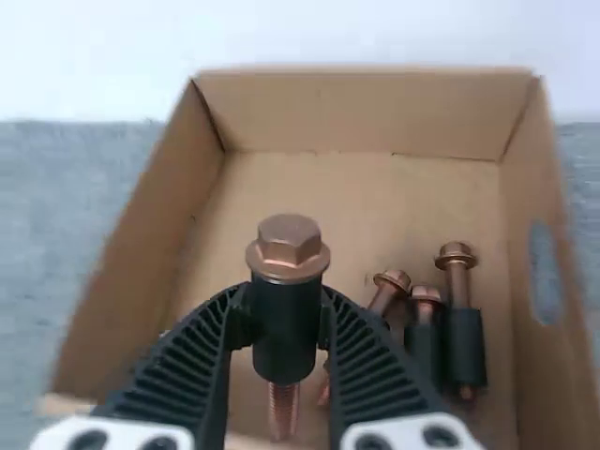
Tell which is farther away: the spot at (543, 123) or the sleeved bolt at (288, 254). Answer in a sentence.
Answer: Of the spot at (543, 123) and the sleeved bolt at (288, 254), the camera is farther from the spot at (543, 123).
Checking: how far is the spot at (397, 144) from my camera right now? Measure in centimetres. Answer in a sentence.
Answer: The estimated depth of the spot at (397, 144) from the camera is 27.9 centimetres.
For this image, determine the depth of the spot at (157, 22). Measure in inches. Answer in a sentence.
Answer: The range from the camera to the spot at (157, 22) is 10.6 inches.
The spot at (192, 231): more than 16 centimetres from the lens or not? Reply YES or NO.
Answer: YES
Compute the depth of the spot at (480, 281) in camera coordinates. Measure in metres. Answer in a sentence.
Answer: From the lens, the spot at (480, 281) is about 0.234 metres away.
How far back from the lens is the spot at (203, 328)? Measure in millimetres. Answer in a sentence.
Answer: Measured from the camera, the spot at (203, 328) is 105 millimetres away.
